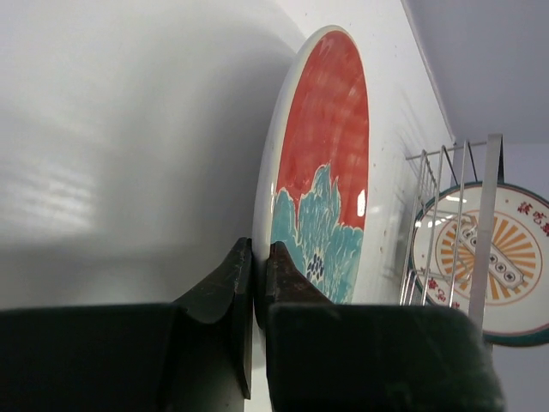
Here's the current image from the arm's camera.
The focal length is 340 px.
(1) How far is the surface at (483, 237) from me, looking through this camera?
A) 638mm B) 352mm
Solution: B)
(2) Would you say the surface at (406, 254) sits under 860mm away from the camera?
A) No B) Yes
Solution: B)
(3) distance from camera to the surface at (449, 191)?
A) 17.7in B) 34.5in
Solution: A)
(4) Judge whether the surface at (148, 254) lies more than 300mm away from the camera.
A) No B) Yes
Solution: A)
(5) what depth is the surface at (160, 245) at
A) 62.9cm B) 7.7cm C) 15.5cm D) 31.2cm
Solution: C)
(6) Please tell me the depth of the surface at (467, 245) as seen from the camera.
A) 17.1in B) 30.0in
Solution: A)
